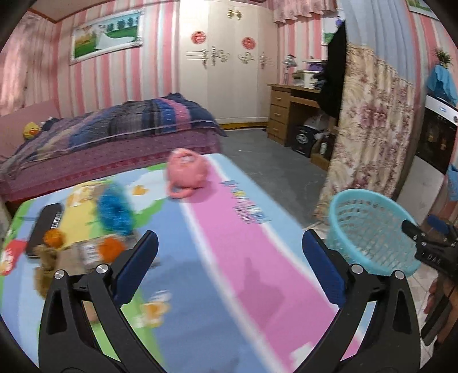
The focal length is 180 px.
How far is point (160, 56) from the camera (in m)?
2.142
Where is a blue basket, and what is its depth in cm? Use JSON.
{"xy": [369, 232], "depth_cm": 35.0}
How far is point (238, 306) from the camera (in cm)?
16.8
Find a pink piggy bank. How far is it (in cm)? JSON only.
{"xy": [186, 169], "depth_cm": 32.9}
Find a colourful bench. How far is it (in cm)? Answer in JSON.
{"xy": [217, 258], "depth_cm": 22.6}
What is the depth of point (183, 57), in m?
1.836
